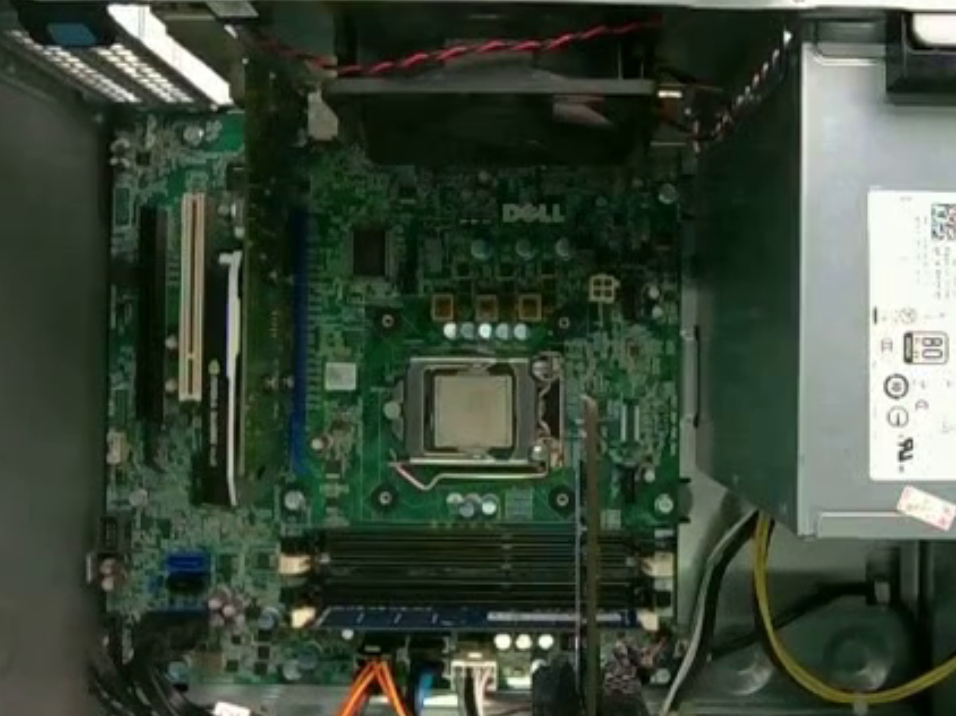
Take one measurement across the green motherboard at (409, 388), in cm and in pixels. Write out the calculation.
True size ~ 24.1 cm
Endpoints: (110, 380), (678, 396)
Size in pixels = sqrt((678 - 110)**2 + (396 - 380)**2) = 568 px
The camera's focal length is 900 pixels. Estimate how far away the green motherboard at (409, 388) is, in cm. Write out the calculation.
Distance = focal length * true size / size in pixels = 900 * 24.1 / 568 = 38.2 cm
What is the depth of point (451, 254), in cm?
38.2
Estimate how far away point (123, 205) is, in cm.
38.0
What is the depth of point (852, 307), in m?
0.241
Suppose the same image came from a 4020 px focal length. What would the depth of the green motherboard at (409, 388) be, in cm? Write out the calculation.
Distance = focal length * true size / size in pixels = 4020 * 24.1 / 568 = 170.6 cm
